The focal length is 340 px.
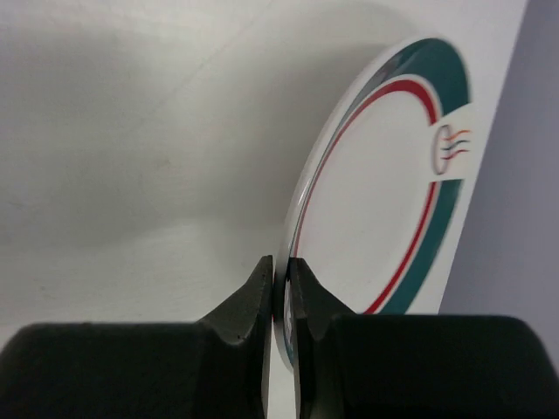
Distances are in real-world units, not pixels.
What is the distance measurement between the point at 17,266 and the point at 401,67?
0.700 feet

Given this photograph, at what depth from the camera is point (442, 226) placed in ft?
0.900

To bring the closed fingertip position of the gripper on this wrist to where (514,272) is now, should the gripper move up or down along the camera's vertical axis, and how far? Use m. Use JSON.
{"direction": "down", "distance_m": 0.037}

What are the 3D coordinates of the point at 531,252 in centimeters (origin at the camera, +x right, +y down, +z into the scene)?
(23.9, 3.9, 32.7)

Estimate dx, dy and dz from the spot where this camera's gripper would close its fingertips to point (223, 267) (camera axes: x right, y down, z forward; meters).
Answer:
(-0.033, 0.009, 0.052)

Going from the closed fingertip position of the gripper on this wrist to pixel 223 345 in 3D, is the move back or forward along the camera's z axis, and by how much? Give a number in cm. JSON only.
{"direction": "back", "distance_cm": 10.7}

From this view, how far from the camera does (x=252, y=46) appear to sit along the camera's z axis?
165 mm

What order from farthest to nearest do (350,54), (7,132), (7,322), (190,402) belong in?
(350,54), (7,322), (7,132), (190,402)

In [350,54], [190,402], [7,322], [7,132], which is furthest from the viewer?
[350,54]

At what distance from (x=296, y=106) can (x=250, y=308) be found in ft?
0.423

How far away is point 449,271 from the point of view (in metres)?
0.314

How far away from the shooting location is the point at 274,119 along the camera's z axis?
0.602ft

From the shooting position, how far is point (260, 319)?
81 millimetres

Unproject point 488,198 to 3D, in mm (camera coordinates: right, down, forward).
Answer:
(181, -12, 301)

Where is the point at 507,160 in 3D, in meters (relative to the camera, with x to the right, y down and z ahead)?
(0.193, -0.045, 0.294)

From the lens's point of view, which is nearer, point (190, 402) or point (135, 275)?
point (190, 402)

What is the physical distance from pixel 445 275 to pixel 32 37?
0.330 meters

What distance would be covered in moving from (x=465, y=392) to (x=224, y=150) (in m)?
0.161

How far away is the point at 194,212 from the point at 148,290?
4.9cm

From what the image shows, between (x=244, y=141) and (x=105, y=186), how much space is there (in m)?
0.070

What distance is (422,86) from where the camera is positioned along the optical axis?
0.673 ft

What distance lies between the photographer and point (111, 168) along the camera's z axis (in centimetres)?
15.5

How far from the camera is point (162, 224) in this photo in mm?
175

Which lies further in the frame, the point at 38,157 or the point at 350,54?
the point at 350,54

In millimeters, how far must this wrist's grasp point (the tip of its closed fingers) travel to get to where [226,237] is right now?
56

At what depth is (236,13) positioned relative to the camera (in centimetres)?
15.7

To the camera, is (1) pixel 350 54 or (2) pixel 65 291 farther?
(1) pixel 350 54
